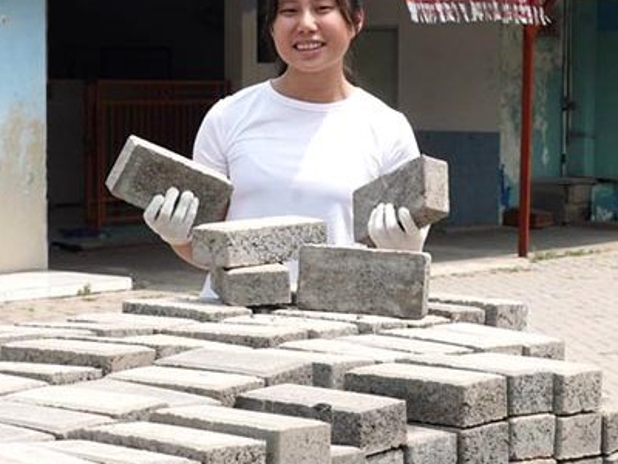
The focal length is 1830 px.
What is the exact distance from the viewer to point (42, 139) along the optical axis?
14951mm

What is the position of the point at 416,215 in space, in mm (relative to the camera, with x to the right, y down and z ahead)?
(325, -49, 5571)

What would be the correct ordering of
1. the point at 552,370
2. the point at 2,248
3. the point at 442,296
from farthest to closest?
the point at 2,248, the point at 442,296, the point at 552,370

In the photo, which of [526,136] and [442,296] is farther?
[526,136]

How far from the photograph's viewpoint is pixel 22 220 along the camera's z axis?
14.8 m

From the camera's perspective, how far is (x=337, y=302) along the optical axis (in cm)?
575

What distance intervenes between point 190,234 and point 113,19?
14.6 metres

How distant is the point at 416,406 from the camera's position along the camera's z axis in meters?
4.98

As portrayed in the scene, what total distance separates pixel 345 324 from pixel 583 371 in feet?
2.52

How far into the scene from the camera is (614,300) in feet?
49.5

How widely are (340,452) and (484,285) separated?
447 inches

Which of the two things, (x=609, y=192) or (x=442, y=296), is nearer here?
(x=442, y=296)

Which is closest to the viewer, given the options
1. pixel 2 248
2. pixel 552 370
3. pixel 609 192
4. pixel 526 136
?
pixel 552 370

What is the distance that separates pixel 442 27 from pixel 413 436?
16262mm

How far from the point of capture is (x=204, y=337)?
5476 mm

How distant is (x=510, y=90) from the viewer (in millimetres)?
21223

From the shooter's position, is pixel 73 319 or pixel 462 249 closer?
pixel 73 319

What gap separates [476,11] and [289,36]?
465 inches

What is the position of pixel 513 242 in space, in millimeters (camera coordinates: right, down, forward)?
(2175, 107, 19555)

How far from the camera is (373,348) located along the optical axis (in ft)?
17.6

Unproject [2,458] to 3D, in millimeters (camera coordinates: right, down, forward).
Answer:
(-668, 493, 3982)

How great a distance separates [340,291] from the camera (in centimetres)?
570

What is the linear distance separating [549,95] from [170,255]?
6943mm
